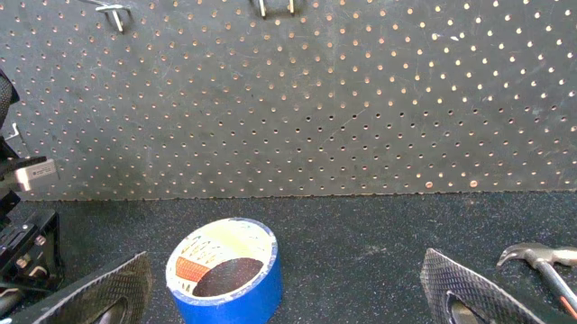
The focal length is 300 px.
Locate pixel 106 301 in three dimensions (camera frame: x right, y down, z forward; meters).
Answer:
(-0.045, 0.035, 0.074)

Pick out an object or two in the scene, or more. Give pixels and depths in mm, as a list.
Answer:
- tape (225,269): 288 mm

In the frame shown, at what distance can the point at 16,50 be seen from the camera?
331 mm

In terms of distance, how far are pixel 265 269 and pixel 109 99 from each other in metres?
0.275

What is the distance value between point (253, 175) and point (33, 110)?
282 millimetres

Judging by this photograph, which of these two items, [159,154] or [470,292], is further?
[159,154]

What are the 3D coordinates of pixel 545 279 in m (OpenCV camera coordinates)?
(0.209, 0.093, 0.236)

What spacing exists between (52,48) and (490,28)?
0.452 meters

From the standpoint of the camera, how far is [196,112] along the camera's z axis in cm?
34.1

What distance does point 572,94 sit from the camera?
290 millimetres

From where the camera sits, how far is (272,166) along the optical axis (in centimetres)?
36.3

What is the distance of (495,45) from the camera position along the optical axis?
276 millimetres

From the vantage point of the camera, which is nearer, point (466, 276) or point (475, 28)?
point (466, 276)

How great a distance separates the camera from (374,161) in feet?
1.133

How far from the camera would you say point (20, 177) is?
0.253 meters

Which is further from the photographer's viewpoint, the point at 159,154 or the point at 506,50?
the point at 159,154

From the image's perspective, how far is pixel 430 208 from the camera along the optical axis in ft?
1.107

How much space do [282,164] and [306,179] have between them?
1.39 inches
